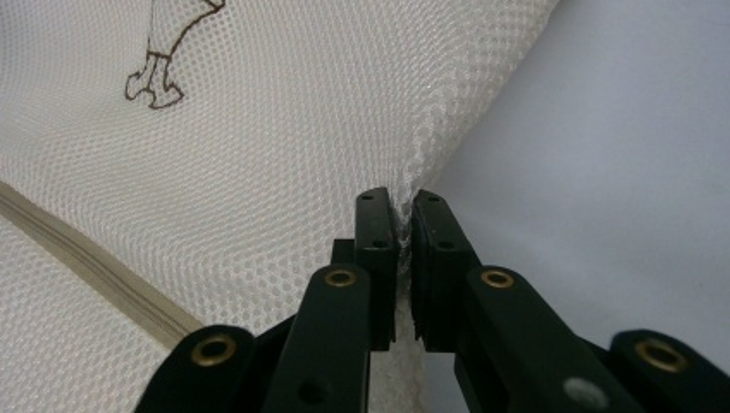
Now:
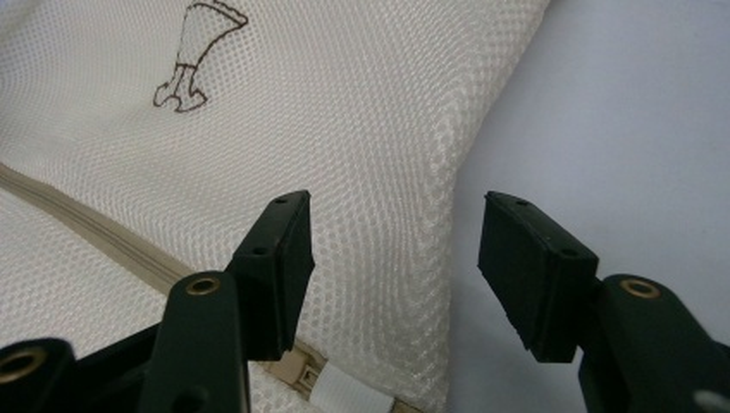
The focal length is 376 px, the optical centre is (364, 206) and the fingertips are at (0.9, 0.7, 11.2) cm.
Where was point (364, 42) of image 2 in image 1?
[349, 35]
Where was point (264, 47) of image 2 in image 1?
[243, 35]
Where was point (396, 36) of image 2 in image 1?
[384, 33]
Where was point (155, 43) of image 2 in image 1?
[123, 25]
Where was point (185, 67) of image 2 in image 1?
[157, 57]
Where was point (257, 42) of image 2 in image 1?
[235, 28]
